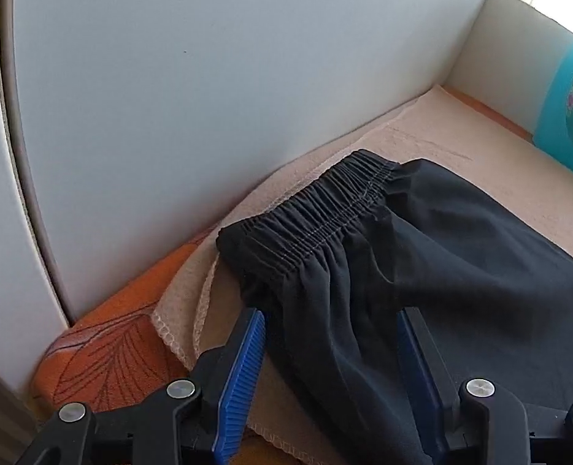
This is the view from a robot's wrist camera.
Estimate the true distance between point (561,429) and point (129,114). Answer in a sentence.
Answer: A string stretched from point (561,429) to point (129,114) would measure 0.149 m.
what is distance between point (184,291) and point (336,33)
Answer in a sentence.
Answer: Taking depth into account, point (184,291) and point (336,33) are 0.155 m apart.
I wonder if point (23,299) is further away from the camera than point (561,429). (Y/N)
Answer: Y
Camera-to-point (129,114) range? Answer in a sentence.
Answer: The distance between the camera and point (129,114) comes out to 0.115 m.
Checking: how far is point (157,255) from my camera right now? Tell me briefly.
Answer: Point (157,255) has a depth from the camera of 0.176 m.
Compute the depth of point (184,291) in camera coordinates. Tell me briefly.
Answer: Point (184,291) appears at a camera distance of 0.152 m.
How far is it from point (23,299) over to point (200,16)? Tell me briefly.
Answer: As the crow flies, point (23,299) to point (200,16) is 0.116 m.
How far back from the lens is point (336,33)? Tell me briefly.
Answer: The camera depth at point (336,33) is 0.188 m.
